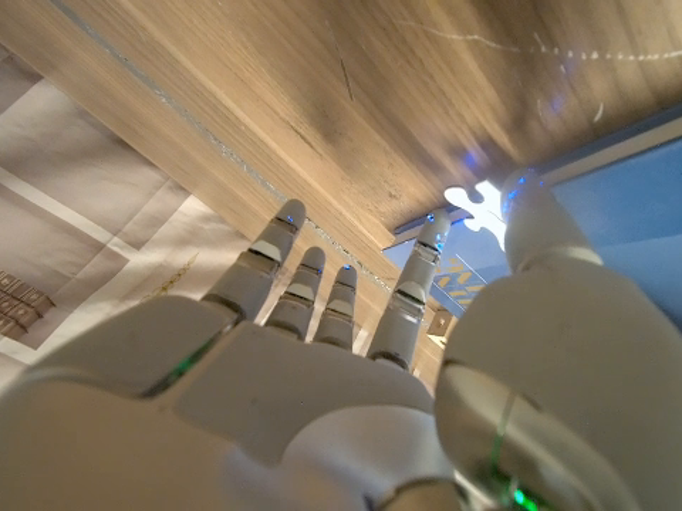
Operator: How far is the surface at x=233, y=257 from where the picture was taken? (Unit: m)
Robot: 0.563 m
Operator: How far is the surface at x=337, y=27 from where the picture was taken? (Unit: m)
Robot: 0.147 m
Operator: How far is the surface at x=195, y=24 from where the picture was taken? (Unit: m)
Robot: 0.204 m
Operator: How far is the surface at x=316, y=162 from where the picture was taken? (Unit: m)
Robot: 0.246 m
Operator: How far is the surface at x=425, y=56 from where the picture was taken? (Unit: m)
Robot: 0.131 m
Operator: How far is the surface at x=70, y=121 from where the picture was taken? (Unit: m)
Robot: 0.505 m
